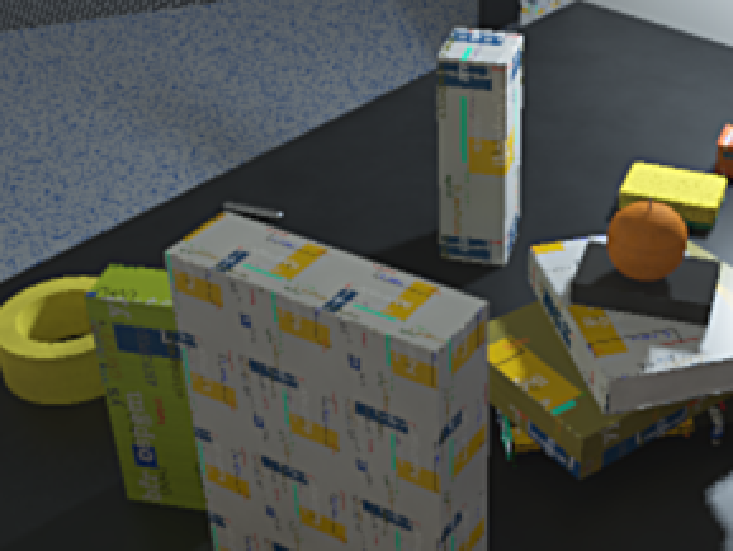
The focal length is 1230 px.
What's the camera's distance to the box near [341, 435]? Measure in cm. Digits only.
72.3
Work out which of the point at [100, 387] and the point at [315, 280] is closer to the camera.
point at [315, 280]
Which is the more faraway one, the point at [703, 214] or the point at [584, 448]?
point at [703, 214]
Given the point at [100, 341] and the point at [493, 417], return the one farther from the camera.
point at [493, 417]
